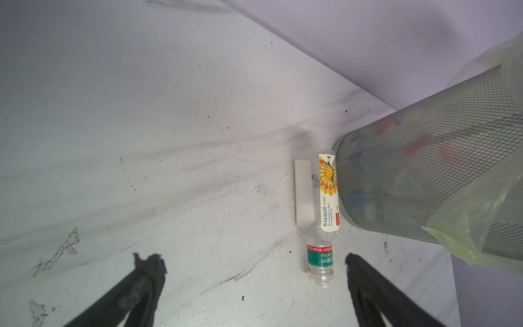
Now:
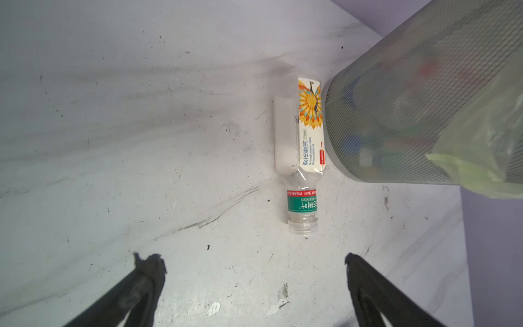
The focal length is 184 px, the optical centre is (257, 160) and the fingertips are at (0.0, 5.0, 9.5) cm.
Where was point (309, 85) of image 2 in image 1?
[327, 159]
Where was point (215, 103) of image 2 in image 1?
[248, 169]
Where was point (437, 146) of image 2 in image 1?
[431, 222]
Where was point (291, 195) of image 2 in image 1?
[311, 250]
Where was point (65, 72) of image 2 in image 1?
[138, 152]
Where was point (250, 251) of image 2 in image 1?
[276, 299]
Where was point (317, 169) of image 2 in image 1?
[333, 229]
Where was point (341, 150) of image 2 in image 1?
[348, 204]
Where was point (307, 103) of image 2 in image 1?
[326, 175]
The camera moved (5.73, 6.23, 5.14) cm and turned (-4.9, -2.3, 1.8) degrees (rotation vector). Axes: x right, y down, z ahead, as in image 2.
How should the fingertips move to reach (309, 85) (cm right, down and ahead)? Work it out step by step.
In image 1: (327, 159)
Lens distortion: small, but non-square pixels can throw off triangulation
Estimated depth ≈ 24.3 cm
Right of the camera ≈ 6.9 cm
Down from the camera ≈ -9.3 cm
Offset = (right, down, depth) − fingertips = (6.9, -9.3, 24.3) − (0.0, 5.0, 9.5) = (6.9, -14.3, 14.8) cm
Would closing now pinch that exact spot? no
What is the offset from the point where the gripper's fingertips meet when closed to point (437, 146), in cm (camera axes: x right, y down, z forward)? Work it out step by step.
In image 1: (431, 222)
Lens distortion: small, but non-square pixels can throw off triangulation
Estimated depth ≈ 18.5 cm
Right of the camera = (x − centre x) × depth / focal length = (437 − 257) × 18.5 / 184 = 18.1 cm
Down from the camera = (y − centre y) × depth / focal length = (146 − 160) × 18.5 / 184 = -1.4 cm
Offset = (right, down, depth) − fingertips = (18.1, -1.4, 18.5) − (0.0, 5.0, 9.5) = (18.1, -6.4, 9.0) cm
Would closing now pinch that exact spot? no
